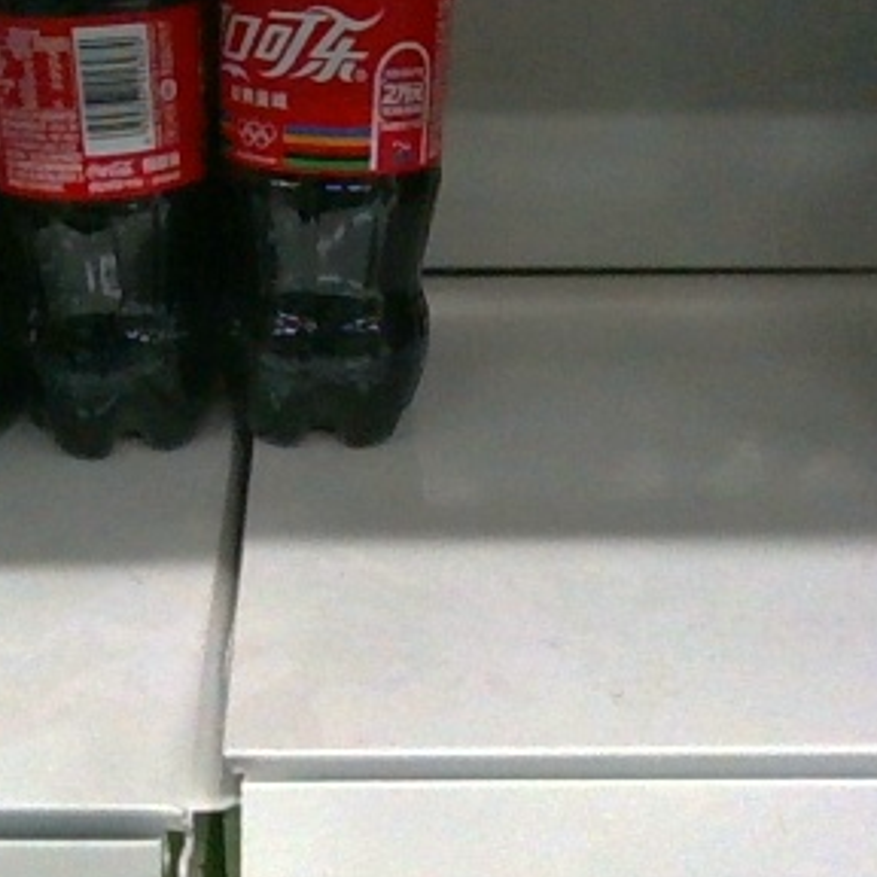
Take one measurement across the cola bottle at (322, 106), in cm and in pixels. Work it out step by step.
True size ~ 7.3 cm
Opposite edges: (225, 103), (444, 110)
Apparent size = sqrt((444 - 225)**2 + (110 - 103)**2) = 219 px
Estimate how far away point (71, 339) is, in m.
0.43
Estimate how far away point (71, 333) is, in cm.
43.2
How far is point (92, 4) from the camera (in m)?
0.37
